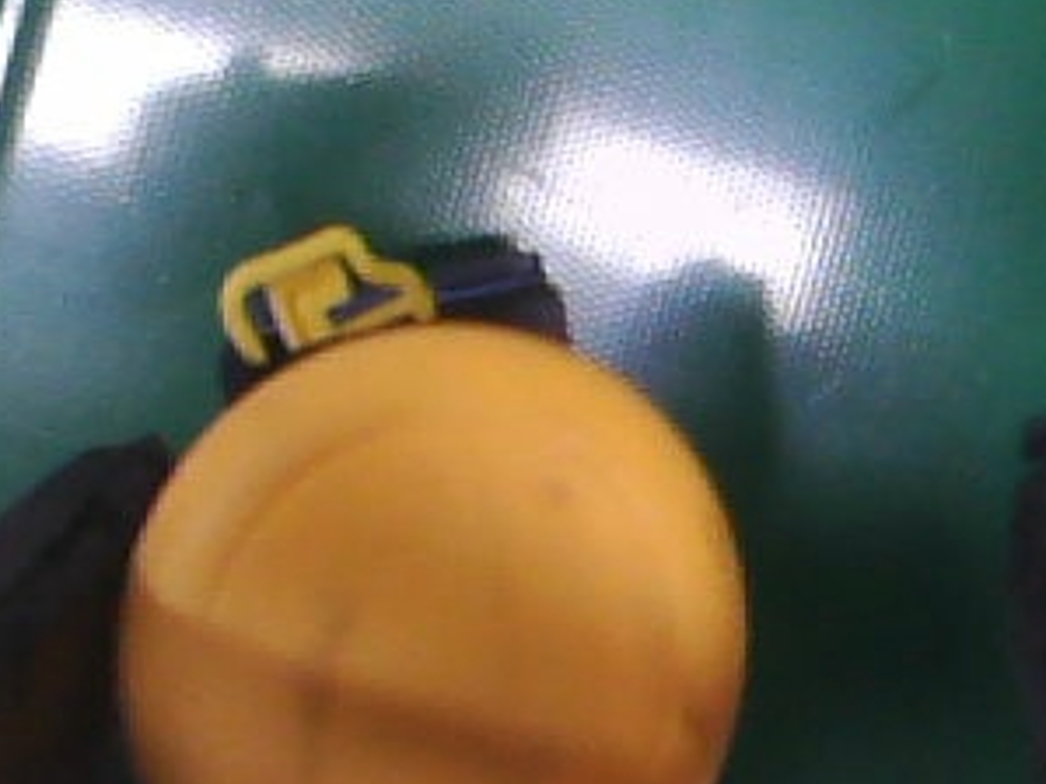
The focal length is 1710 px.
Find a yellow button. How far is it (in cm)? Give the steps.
Pixel: (435, 631)
Endpoints: (124, 647), (743, 647)
Apparent size = 743 - 124 = 619 px
Physical size: about 3.8 cm
Distance = focal length * physical size / apparent size = 1710 * 3.8 / 619 = 10.5 cm
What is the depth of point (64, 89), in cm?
17.3
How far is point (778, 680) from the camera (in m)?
0.180
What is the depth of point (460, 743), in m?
0.104
